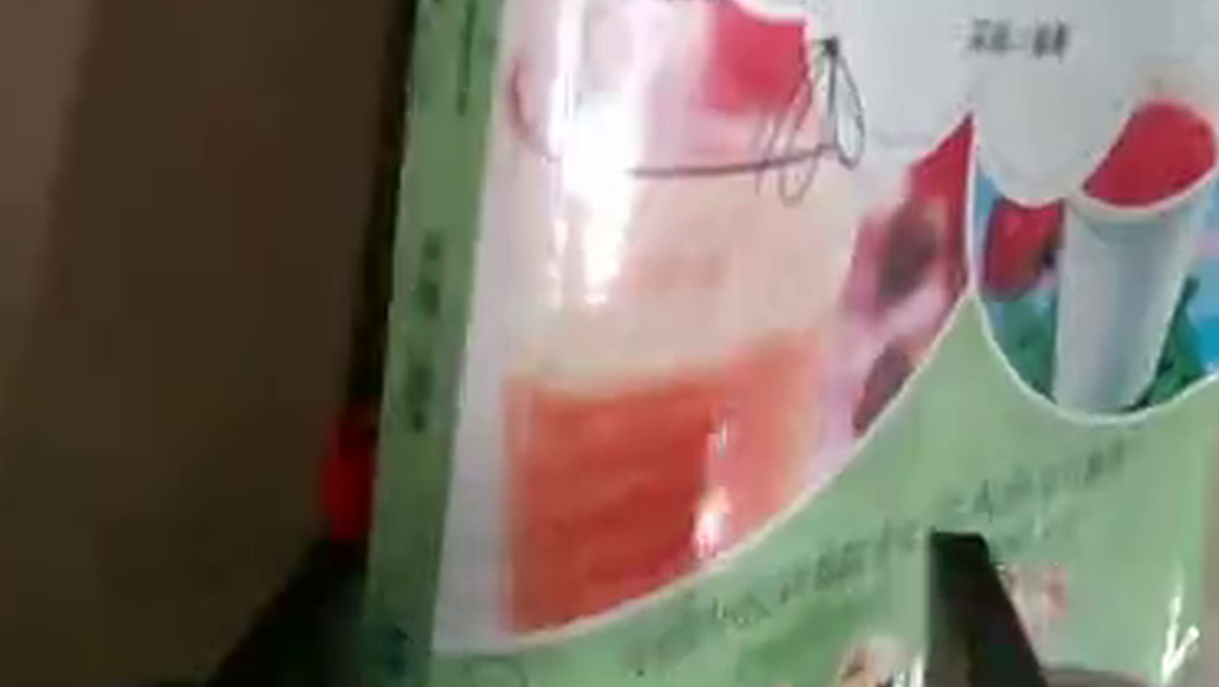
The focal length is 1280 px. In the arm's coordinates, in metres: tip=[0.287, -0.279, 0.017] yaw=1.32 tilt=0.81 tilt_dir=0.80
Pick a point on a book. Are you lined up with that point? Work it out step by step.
Book: pixel (892, 80)
Spot straight below the gripper: (664, 576)
Gap right in the image ≈ 0.039 m
Gap up in the image ≈ 0.054 m
Image right, in the arm's axes = (cos(yaw), sin(yaw)) = (cos(1.32), sin(1.32)) = (0.248, 0.969)
Image up, in the arm's axes = (-sin(yaw), cos(yaw)) = (-0.969, 0.248)
Move = gap right × image right + gap up × image up = 0.039 × (0.248, 0.969) + 0.054 × (-0.969, 0.248) = (-0.043, 0.051) m
Target = tip + move = (0.287, -0.279) + (-0.043, 0.051) = (0.244, -0.228) m
Length of the move = √((-0.043)² + 0.051²) = 0.067 m
Lined up (within 0.02 m)? 0.067 ≥ 0.02, so no
